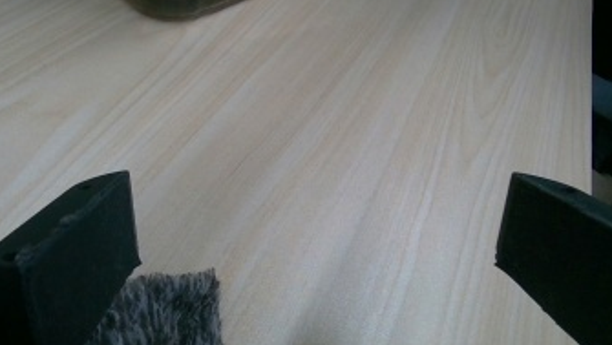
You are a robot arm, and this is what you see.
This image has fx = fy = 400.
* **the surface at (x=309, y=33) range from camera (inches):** 9.3
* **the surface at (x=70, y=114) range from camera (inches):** 6.5
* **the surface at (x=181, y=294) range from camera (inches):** 4.8
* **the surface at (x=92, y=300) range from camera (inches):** 2.9
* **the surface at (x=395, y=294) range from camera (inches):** 6.3
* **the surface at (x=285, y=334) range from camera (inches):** 5.5
